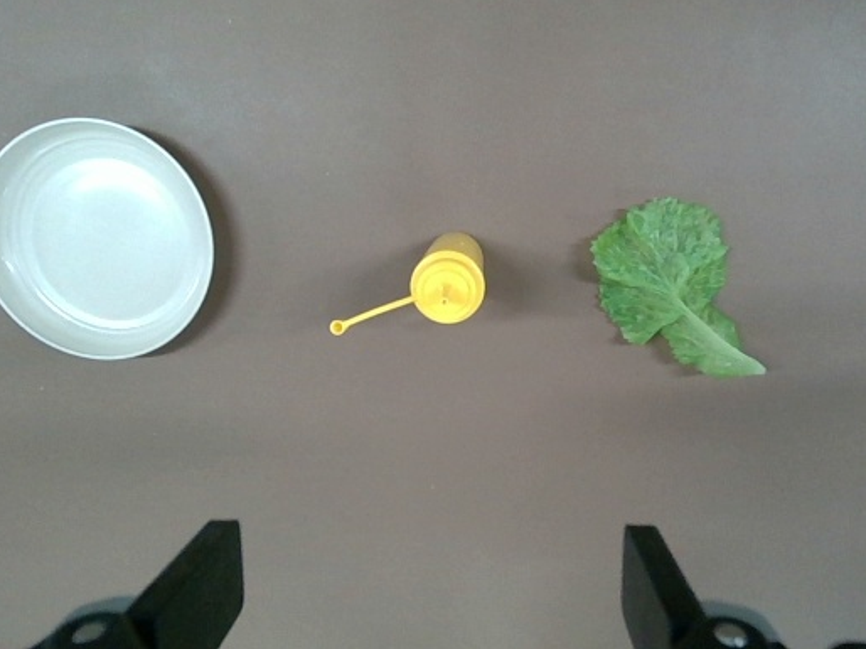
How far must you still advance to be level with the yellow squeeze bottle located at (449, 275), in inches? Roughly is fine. It's 10 inches.
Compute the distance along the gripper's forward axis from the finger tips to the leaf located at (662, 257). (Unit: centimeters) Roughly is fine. Close to 38 centimeters.
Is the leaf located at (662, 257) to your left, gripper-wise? Nope.
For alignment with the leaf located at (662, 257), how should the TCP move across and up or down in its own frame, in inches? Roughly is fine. Shift 6 inches right and 2 inches up.
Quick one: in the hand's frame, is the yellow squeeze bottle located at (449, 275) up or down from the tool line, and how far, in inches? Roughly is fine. Shift 2 inches up.
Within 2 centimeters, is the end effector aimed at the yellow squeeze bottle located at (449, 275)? Nope.
